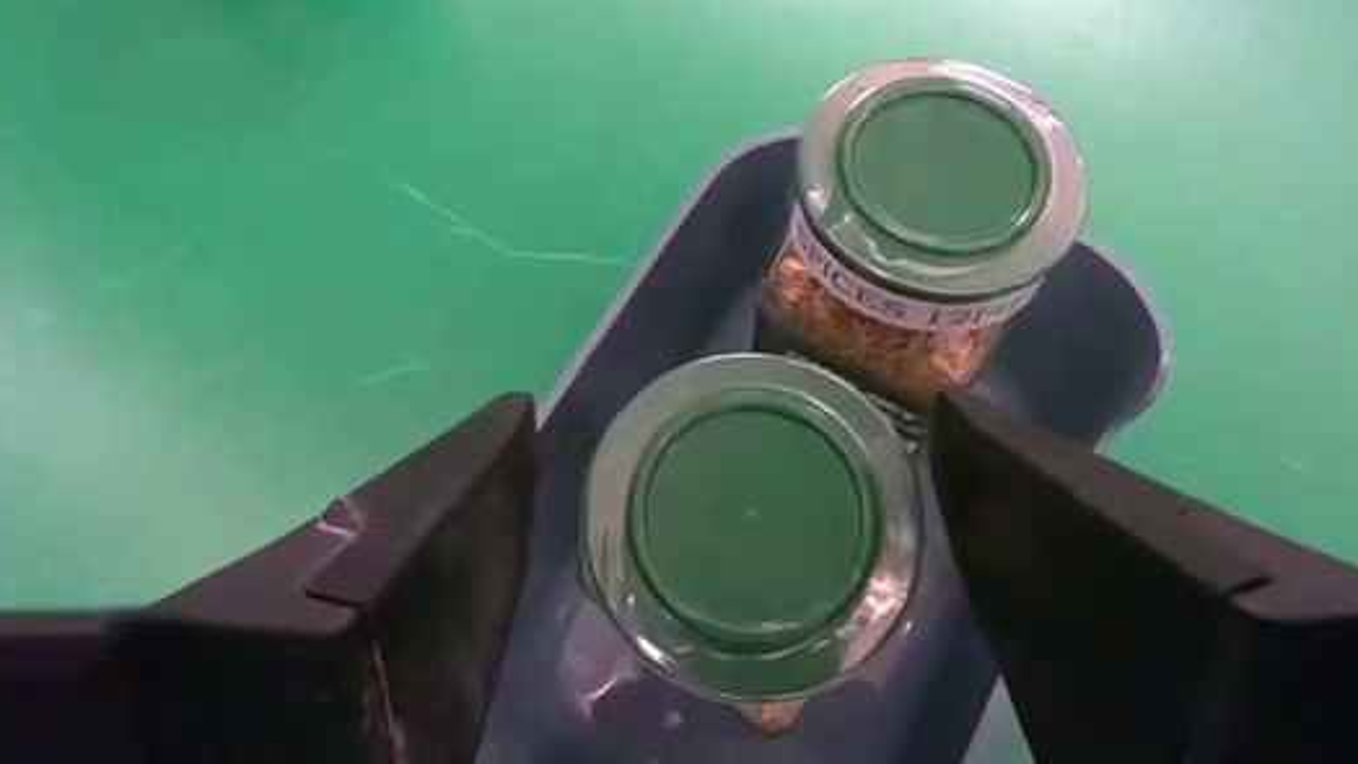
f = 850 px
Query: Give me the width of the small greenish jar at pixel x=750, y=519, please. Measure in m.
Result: 0.046 m
